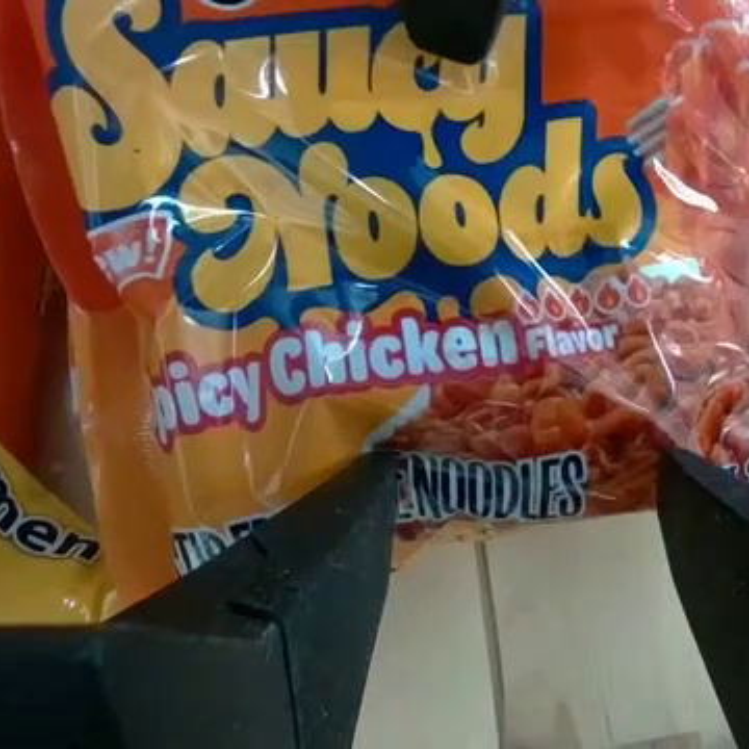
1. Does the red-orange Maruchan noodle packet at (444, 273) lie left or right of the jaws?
Left, judging by the image.
